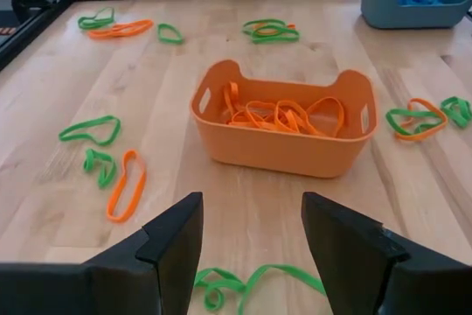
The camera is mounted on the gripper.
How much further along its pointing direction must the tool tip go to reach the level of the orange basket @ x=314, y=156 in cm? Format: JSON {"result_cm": 12.1}
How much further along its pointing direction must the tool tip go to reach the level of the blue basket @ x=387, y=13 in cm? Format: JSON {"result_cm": 37.1}
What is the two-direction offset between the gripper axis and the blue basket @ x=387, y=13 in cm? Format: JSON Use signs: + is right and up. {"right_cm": 22.6, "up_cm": 11.8}
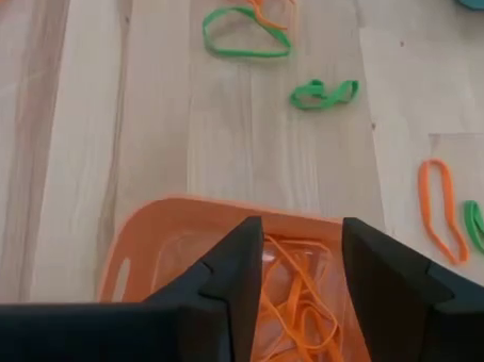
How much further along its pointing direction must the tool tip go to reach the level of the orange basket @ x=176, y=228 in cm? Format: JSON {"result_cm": 10.0}
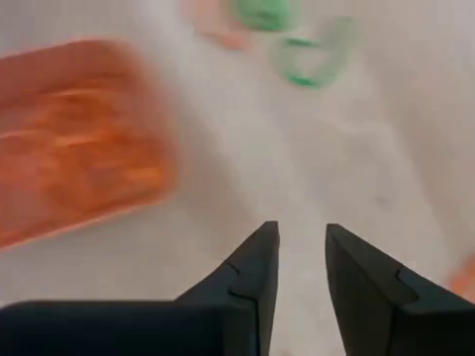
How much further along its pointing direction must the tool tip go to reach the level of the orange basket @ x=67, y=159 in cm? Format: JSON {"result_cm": 12.2}
